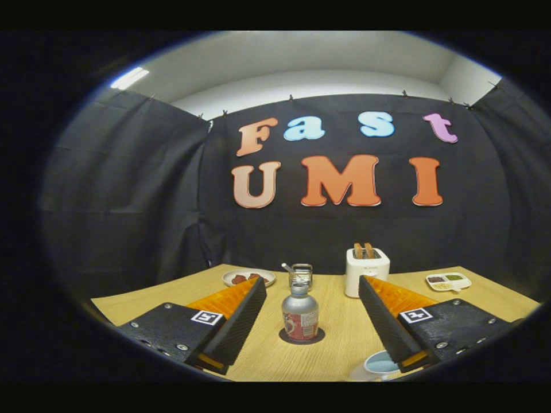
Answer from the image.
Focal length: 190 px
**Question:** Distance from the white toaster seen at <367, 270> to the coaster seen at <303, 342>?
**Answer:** Roughly 29.9 cm

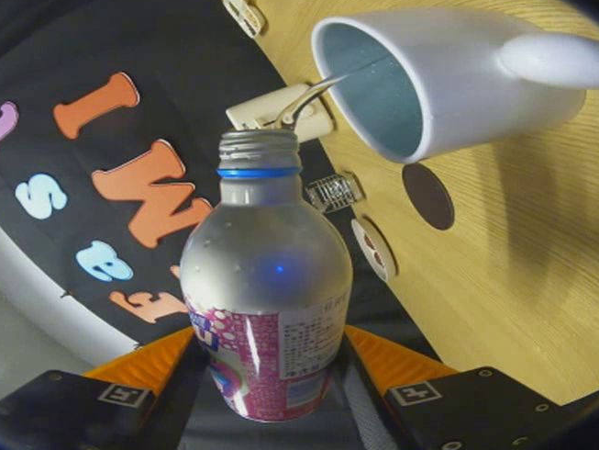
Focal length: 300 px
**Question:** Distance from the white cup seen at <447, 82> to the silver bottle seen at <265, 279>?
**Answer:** Roughly 10.2 cm

